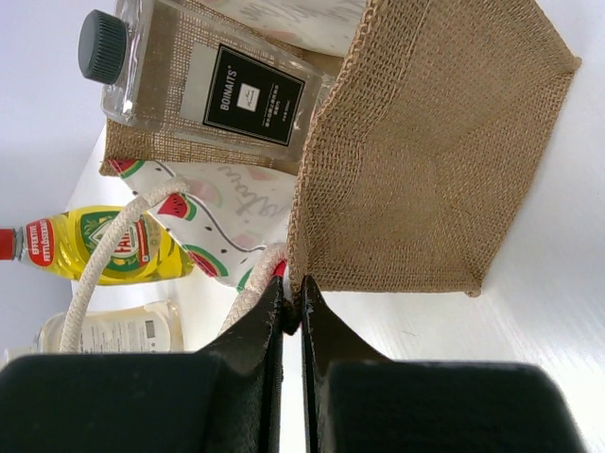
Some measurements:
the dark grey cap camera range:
7.3 inches
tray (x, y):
no tray in this image
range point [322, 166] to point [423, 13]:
2.2 inches
